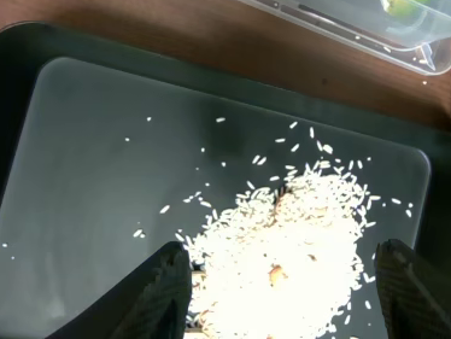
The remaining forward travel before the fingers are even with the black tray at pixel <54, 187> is 10.8 cm.
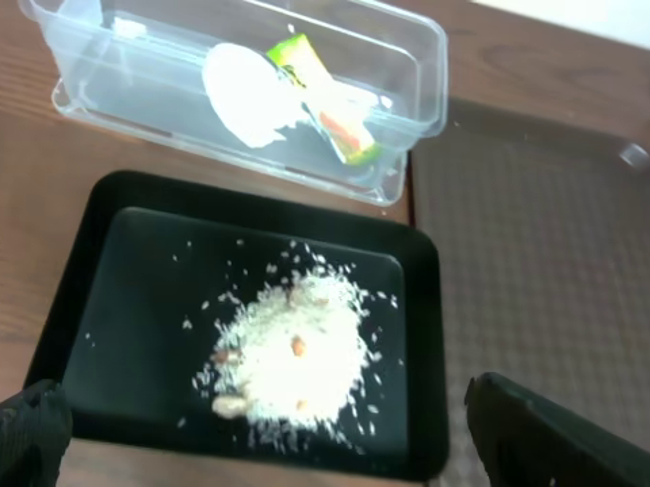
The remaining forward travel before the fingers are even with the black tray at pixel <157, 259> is 23.4 cm.
